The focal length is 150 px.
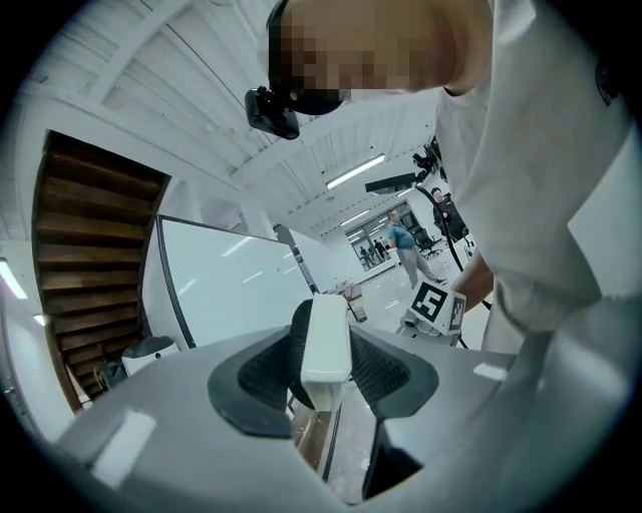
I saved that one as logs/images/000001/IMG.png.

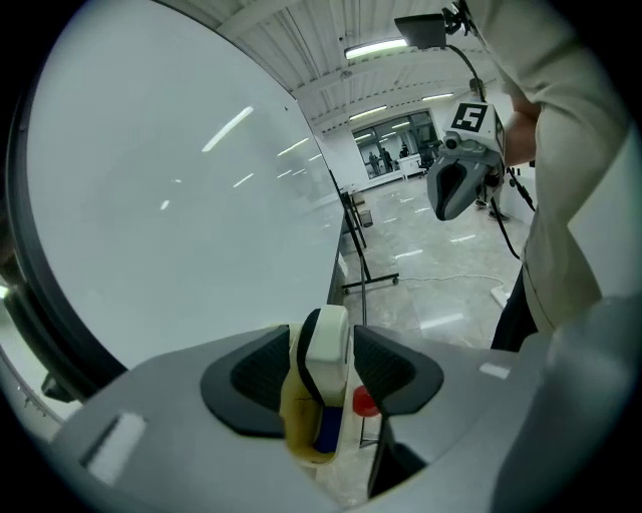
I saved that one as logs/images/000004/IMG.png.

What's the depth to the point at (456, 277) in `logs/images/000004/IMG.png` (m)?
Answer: Roughly 1.05 m
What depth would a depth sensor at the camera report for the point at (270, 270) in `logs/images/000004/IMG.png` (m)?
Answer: Roughly 0.21 m
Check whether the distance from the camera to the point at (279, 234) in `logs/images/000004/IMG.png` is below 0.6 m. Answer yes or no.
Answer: Yes
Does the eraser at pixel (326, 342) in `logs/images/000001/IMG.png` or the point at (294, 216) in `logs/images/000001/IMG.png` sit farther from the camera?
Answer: The point at (294, 216) in `logs/images/000001/IMG.png`
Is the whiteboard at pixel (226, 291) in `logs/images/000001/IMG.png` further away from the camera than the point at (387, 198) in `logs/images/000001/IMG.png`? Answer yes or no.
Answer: No
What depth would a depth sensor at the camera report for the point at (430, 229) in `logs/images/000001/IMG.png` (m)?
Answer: Roughly 4.56 m
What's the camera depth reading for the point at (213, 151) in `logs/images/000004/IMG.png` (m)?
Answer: Roughly 0.16 m
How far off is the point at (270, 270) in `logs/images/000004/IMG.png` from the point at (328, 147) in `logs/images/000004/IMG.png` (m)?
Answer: Roughly 5.69 m
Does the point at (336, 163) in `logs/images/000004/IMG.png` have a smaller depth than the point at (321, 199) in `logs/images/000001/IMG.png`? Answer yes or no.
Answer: No
